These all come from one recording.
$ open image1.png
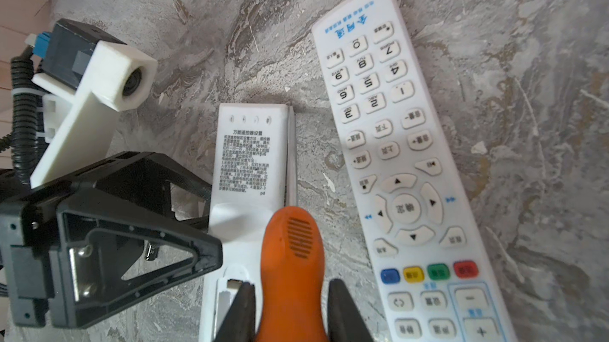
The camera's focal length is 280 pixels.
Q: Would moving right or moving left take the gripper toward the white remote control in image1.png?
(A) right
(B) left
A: A
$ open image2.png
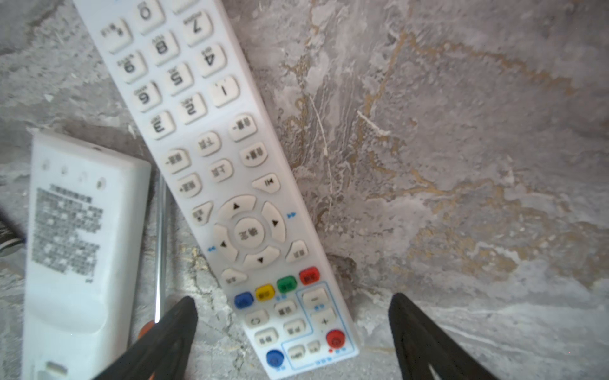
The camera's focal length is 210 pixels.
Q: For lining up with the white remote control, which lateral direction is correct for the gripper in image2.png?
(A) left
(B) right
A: A
